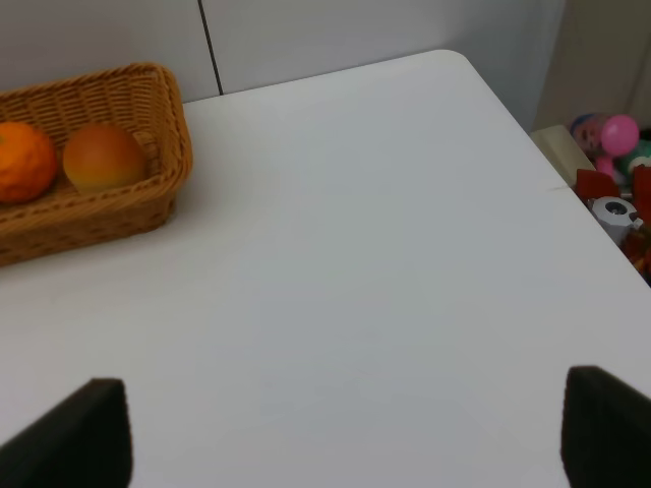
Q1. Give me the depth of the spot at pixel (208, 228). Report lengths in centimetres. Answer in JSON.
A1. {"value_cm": 55}

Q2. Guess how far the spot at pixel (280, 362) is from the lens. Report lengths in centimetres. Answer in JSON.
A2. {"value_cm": 45}

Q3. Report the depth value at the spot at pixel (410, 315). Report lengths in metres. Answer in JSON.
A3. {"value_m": 0.46}

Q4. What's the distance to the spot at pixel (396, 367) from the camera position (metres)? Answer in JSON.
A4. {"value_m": 0.43}

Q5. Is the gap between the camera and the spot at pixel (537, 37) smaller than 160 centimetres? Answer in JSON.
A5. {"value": true}

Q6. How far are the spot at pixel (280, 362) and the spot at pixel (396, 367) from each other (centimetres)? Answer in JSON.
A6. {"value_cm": 8}

